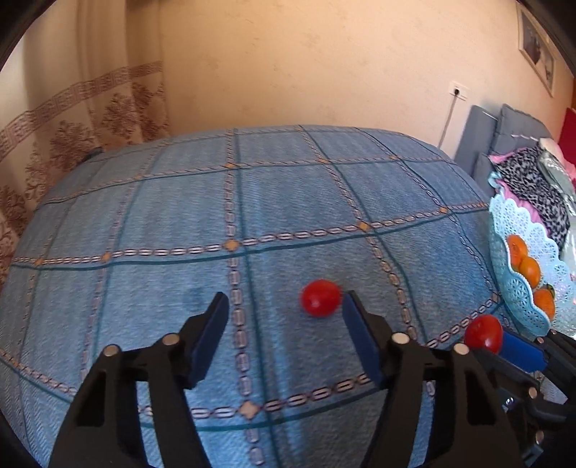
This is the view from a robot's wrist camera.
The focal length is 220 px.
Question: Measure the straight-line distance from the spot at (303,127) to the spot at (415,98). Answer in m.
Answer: 0.951

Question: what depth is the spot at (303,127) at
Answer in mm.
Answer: 394

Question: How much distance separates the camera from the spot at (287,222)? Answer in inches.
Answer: 8.2

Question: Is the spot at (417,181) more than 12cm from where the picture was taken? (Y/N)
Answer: Y

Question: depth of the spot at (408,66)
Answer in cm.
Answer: 71.5

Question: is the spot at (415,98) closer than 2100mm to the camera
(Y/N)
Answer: Y

